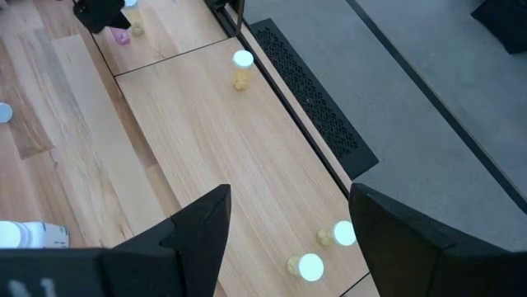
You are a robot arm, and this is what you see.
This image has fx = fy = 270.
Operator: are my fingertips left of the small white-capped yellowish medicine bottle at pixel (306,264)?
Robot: yep
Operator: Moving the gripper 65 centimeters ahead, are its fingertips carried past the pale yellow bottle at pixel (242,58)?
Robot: yep
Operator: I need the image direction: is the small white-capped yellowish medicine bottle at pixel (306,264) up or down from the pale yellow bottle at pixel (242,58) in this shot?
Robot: down
